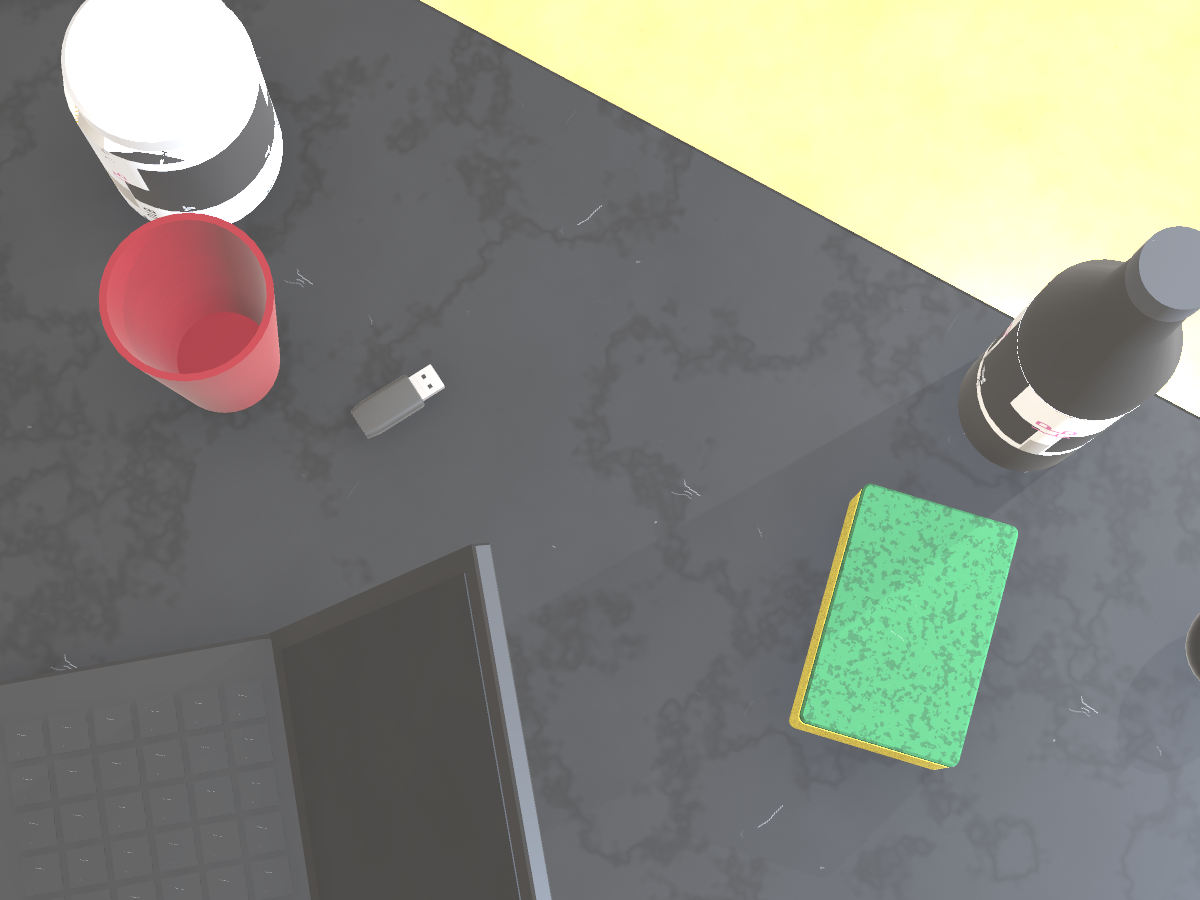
Operator: between the point at 462,827 and the cup at 194,310 which is further from camera
Options: the point at 462,827 | the cup at 194,310
Robot: the cup at 194,310
Operator: whats closer to the camera the plug at 396,401 or the bottle at 1082,354
Options: the plug | the bottle
Robot: the bottle
Operator: In the actual world, the cup at 194,310 is how far from the plug at 396,401?
Options: 4.5 cm | 9.8 cm
Robot: 9.8 cm
